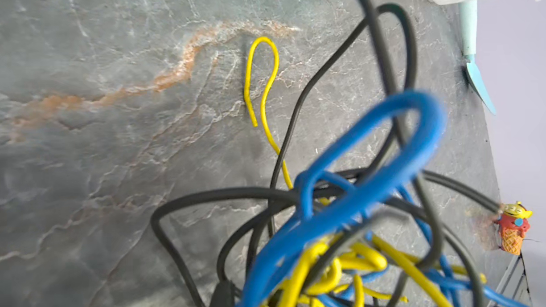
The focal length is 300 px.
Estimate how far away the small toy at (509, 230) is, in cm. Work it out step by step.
Real size ≈ 7.3 cm
Opposite edges: (502, 249), (520, 202)
Apparent size = √((520 − 502)² + (249 − 202)²) = 50 px
Depth = focal length × real size ÷ apparent size = 300 × 7.3 ÷ 50 = 43.8 cm
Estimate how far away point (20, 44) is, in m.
0.107
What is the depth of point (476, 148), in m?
0.471
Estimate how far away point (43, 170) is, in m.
0.106
